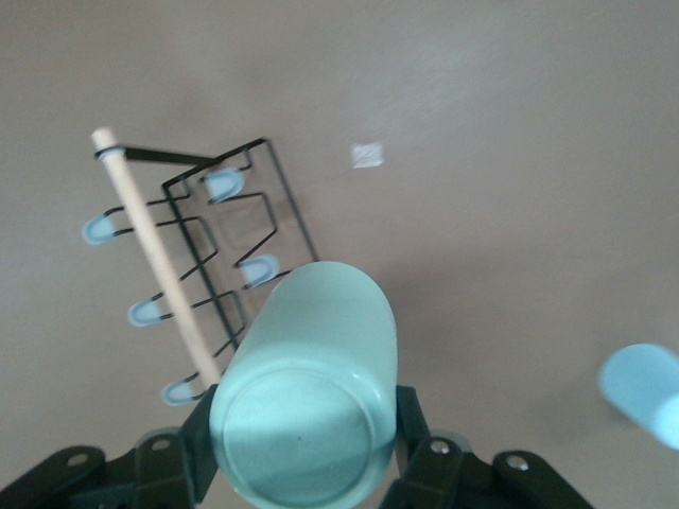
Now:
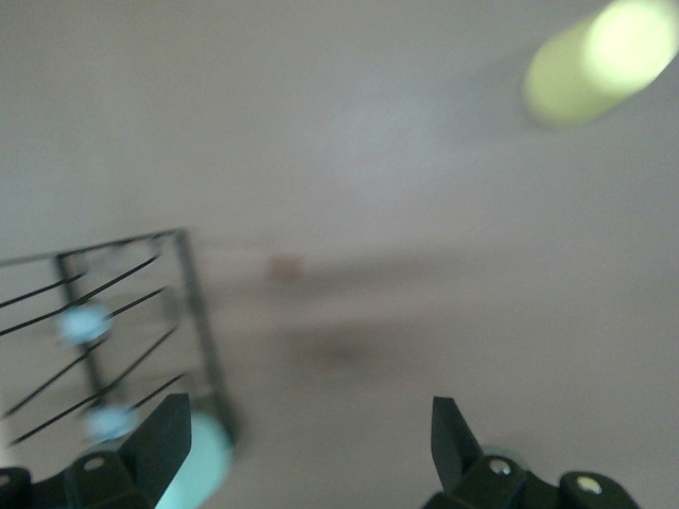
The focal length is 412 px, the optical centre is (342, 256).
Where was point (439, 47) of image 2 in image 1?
out of view
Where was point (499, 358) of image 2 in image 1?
[579, 204]
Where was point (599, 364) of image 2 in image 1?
out of view
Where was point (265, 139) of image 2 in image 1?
[328, 41]
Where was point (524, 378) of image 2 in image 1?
[608, 218]
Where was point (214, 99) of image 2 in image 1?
[276, 14]
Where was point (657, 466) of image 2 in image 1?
out of view
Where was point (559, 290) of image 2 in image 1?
[630, 124]
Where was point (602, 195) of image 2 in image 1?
[661, 20]
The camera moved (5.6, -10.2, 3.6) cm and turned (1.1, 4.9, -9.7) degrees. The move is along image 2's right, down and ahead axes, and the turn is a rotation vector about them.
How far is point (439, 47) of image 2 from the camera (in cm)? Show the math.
Match in image 1: out of view, so can't triangulate
Depth: about 34.9 cm
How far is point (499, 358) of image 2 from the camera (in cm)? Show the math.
Match in image 1: (579, 204)
Lens distortion: small
Without the rotation = (579, 204) rotated by (-1.1, -4.9, 9.7) degrees = (538, 250)
Parallax in y = 250 - 358 = -108 px
Pixels from centre = 250 - 256 = -6 px
Depth = (focal length * move down - pixels from centre * move ahead) / parallax = (412 * (-10.2) - (-6) * 3.6) / (-108) = (-4202.4 - (-21.6)) / (-108) = -4180.8 / (-108) = 38.7 cm
